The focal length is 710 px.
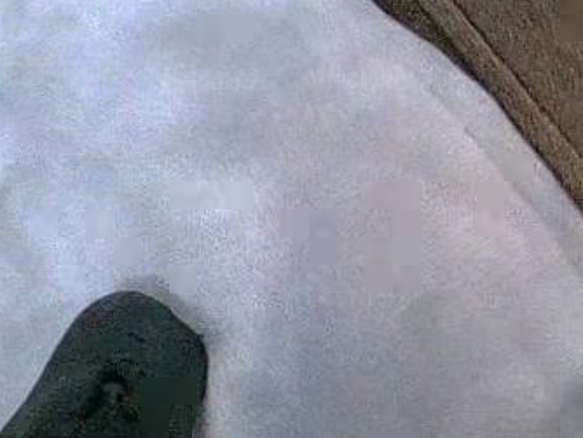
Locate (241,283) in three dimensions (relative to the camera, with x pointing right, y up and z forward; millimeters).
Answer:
(-7, -9, 101)

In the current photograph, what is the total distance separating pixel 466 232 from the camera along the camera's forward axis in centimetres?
9.2

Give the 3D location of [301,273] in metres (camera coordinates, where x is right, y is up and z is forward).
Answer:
(0.001, -0.008, 0.097)

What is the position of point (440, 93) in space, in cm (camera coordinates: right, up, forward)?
(2.2, 1.8, 10.3)

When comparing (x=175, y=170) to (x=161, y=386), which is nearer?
(x=161, y=386)

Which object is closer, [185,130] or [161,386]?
[161,386]

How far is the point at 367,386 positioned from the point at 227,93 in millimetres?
49

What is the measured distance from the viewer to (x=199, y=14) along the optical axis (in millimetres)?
117

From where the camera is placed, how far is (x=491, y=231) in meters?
0.092

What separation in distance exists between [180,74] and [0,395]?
0.060 meters

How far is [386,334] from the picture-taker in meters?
0.090

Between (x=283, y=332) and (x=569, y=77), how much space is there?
0.067 metres

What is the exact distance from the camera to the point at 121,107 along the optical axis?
117mm

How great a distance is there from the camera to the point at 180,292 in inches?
4.11

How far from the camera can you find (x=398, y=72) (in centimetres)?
10.4

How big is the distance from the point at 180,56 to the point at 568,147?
0.213 feet

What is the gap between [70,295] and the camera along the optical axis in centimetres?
11.4

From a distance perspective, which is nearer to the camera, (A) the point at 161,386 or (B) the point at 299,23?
(A) the point at 161,386

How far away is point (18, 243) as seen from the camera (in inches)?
4.78

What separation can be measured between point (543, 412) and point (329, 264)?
0.034 meters
